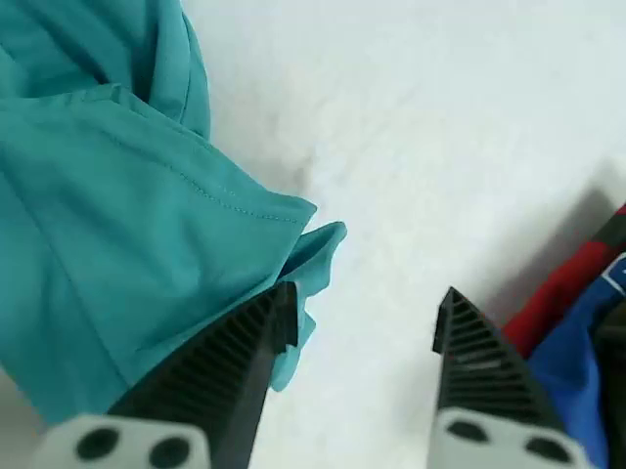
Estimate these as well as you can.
**Checking: how far is pixel (368, 85) from my camera right now? (in cm)**
Roughly 23.1 centimetres from the viewpoint.

**How far into the scene is pixel (359, 316), counting from the camera? (in cm)**
It's 23.0 centimetres away.

**Pixel (233, 410) or pixel (557, 168): which one is farther away from the camera?**
Pixel (557, 168), by depth.

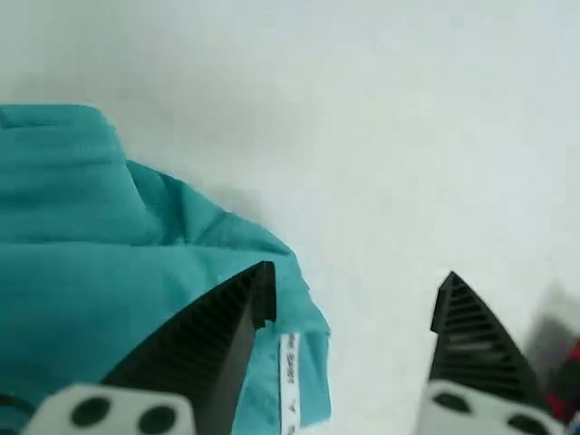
**Checking: how far is pixel (372, 285) from my camera right now? (in cm)**
Roughly 23.0 centimetres from the viewpoint.

**How far into the scene is pixel (486, 39), counting from the camera? (in cm)**
It's 23.4 centimetres away.

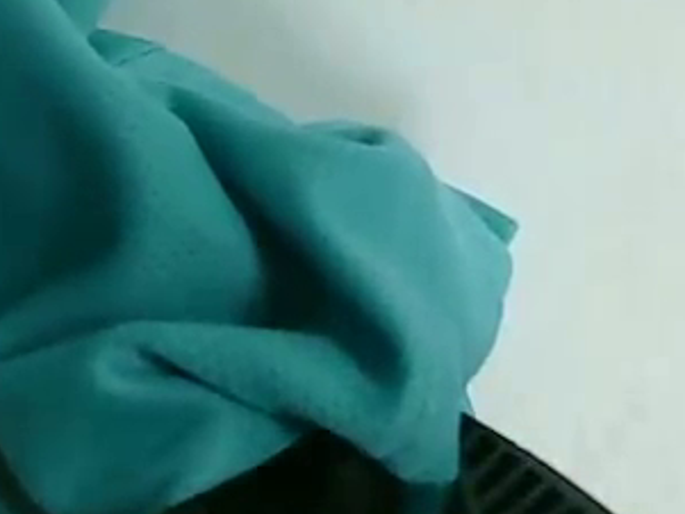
**Checking: how far is pixel (299, 39) from my camera right now? (in cm)**
Roughly 18.5 centimetres from the viewpoint.

**How far into the scene is pixel (362, 224), counting from the camera? (in cm)**
It's 13.3 centimetres away.

